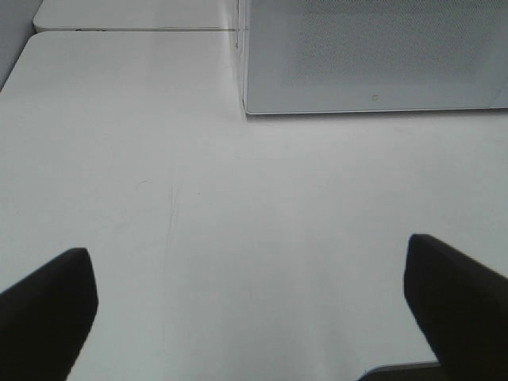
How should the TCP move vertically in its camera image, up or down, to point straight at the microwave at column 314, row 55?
up
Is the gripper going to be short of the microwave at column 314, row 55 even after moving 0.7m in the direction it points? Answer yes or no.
No
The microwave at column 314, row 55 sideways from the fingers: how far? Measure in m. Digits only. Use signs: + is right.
0.078
